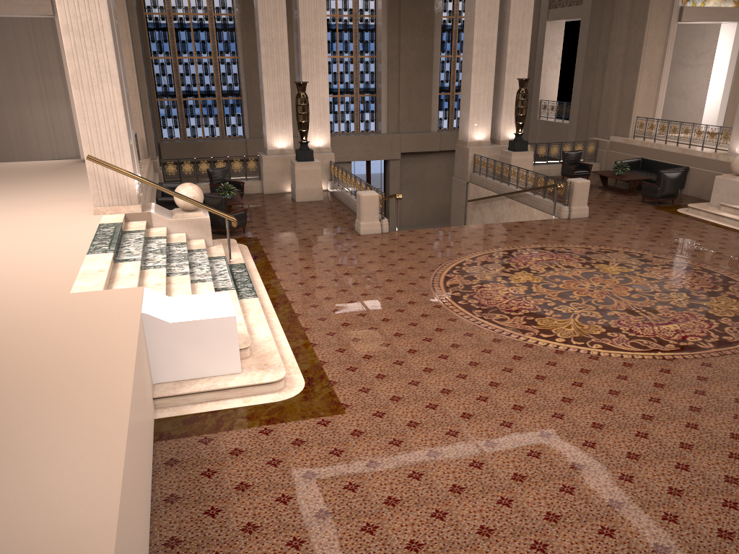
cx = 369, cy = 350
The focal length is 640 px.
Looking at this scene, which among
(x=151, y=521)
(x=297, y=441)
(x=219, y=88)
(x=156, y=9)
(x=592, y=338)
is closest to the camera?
(x=151, y=521)

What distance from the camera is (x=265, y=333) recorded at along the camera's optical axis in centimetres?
793

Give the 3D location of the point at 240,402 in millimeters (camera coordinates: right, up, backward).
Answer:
(-1342, -552, -6624)

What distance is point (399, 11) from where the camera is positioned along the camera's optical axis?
895 inches

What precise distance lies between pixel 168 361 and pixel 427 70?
20.6m

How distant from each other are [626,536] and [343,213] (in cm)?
1139

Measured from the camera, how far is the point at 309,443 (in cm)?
591

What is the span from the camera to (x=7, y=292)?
22.7 ft

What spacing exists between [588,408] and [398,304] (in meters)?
3.55

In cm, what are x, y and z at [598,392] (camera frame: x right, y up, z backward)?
(244, -46, -678)

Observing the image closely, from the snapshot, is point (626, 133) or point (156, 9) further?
point (156, 9)

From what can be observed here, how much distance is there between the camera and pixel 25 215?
10417 mm

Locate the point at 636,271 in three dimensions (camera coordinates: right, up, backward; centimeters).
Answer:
(447, 132, -1067)

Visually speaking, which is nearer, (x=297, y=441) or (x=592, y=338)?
(x=297, y=441)

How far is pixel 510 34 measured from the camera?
57.4ft

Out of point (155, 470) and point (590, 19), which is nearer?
point (155, 470)

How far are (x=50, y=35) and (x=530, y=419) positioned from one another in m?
21.7

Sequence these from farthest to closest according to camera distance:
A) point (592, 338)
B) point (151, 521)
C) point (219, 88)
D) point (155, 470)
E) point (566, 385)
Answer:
1. point (219, 88)
2. point (592, 338)
3. point (566, 385)
4. point (155, 470)
5. point (151, 521)

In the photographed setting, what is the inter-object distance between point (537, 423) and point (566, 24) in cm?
2421

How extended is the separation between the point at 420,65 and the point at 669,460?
843 inches

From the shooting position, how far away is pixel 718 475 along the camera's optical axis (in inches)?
213

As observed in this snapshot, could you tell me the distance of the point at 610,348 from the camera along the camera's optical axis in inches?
309

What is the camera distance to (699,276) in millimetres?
10394
